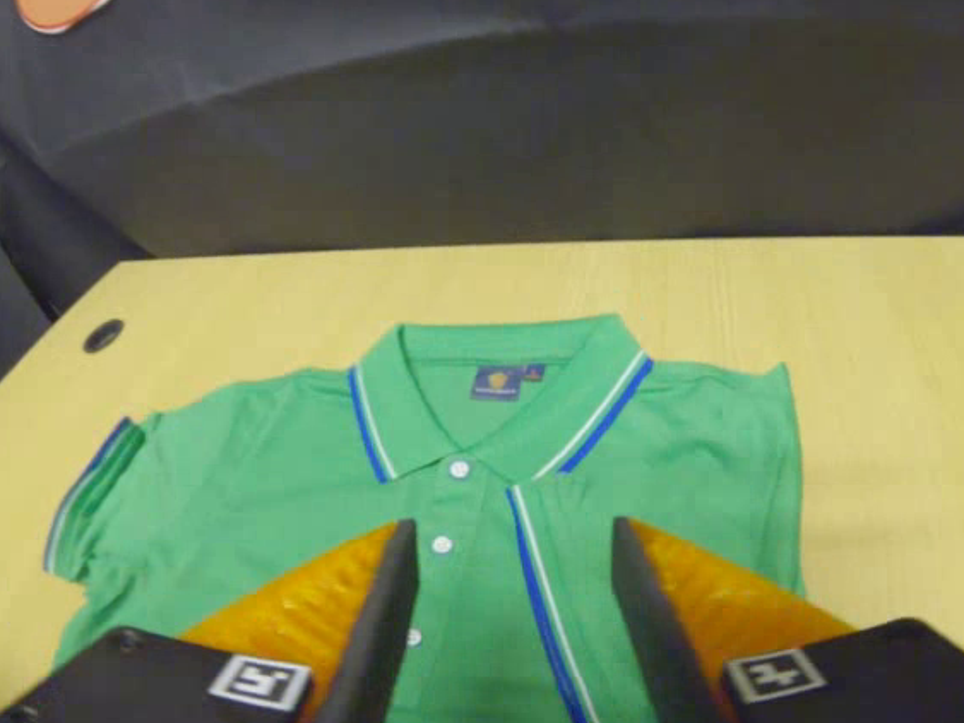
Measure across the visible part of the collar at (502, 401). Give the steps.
Real size ~ 15.5 cm
Opposite edges: (354, 408), (630, 396)
Size in pixels = sqrt((630 - 354)**2 + (408 - 396)**2) = 276 px
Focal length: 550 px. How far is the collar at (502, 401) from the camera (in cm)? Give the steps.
Depth = focal length * real size / size in pixels = 550 * 15.5 / 276 = 30.9 cm
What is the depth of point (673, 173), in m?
0.36
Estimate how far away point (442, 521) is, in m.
0.23
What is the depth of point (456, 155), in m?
0.39
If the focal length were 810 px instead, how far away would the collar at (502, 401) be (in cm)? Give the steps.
Depth = focal length * real size / size in pixels = 810 * 15.5 / 276 = 45.5 cm
